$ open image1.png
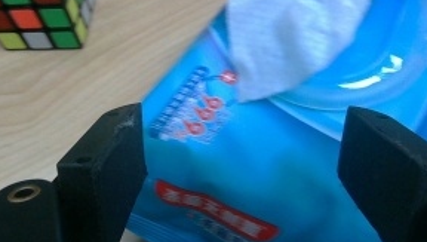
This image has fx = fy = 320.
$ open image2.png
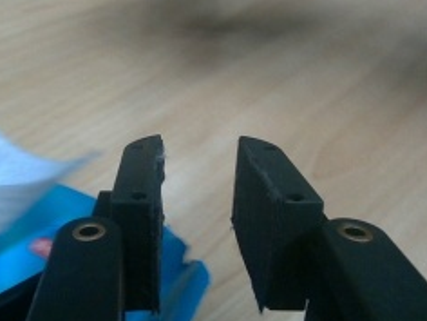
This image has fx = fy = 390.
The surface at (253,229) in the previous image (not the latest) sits 119 millimetres from the camera.
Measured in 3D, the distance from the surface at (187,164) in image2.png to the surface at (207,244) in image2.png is 45 millimetres.
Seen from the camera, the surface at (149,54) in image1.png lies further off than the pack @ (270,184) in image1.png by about 109 millimetres.
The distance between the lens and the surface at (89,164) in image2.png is 195 millimetres.
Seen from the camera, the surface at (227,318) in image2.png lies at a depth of 160 millimetres.
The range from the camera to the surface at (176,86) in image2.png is 239 millimetres.
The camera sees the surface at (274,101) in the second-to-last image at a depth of 131 millimetres.
